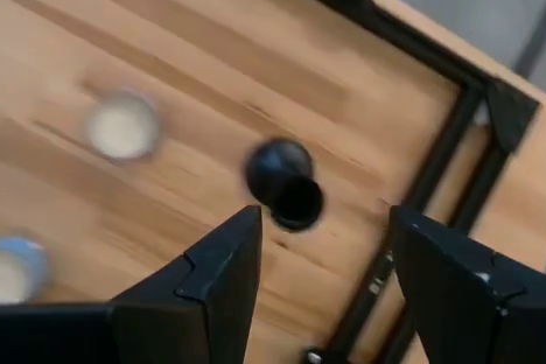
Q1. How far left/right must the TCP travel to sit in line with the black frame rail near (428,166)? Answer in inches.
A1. Right: 5 inches

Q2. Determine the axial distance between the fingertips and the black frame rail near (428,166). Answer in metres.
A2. ~0.27 metres

